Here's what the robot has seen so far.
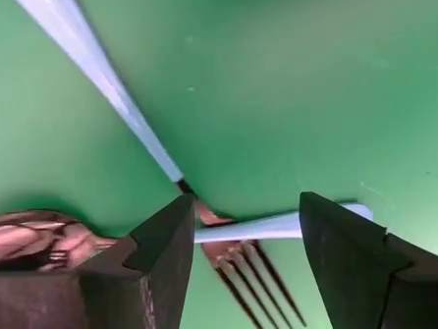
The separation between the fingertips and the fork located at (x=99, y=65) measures seven centimetres.
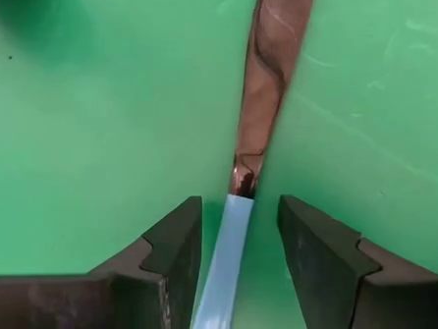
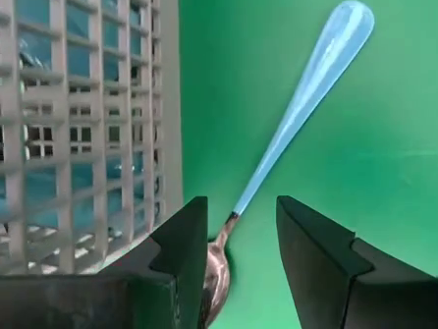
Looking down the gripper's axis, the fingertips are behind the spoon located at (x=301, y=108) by three centimetres.
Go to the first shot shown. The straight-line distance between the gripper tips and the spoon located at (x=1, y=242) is nine centimetres.
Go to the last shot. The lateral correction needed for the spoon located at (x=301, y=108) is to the right.
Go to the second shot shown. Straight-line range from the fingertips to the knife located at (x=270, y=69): five centimetres.
